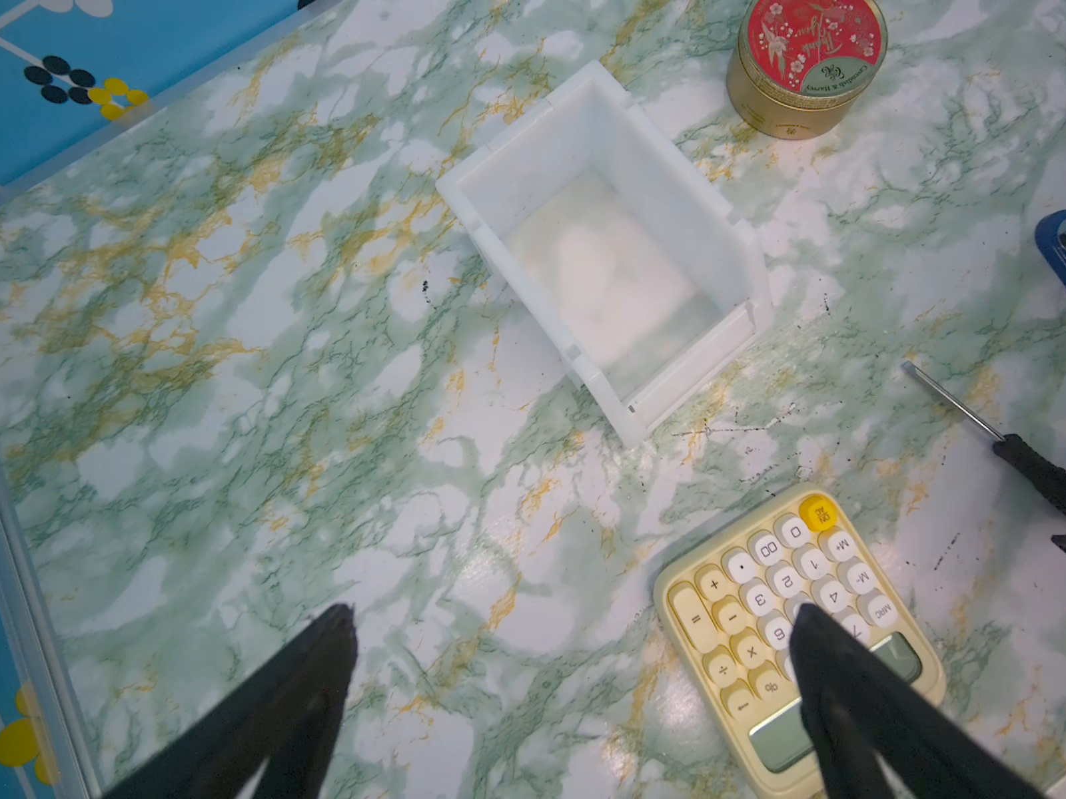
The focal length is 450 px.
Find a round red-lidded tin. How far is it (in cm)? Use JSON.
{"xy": [810, 51], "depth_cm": 30.9}
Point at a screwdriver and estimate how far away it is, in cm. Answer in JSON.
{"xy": [1059, 487], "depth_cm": 27.0}
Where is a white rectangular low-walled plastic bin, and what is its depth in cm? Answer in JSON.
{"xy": [615, 240], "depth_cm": 32.9}
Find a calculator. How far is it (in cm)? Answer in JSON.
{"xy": [788, 556], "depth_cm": 27.0}
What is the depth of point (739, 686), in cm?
25.7
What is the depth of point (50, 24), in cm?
32.6
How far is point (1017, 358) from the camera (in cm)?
30.3
